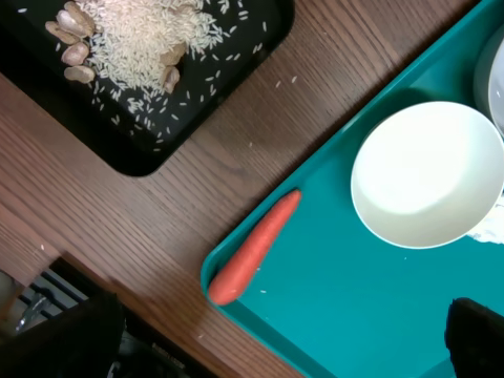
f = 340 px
required vertical TCP shift to the teal plastic tray at [349, 313], wrist frame: down by 209 millimeters
the black tray at [5, 35] along-axis distance ahead of gripper: 220 millimeters
Up or down in image to aim the gripper at the black tray at [5, 35]: up
forward TCP travel left to the carrot at [232, 279]: 176 millimeters
the teal plastic tray at [349, 313] lateral offset relative to the gripper: right by 69 millimeters
the teal plastic tray at [349, 313] forward separation from fingertips along the gripper's axis: 199 millimeters
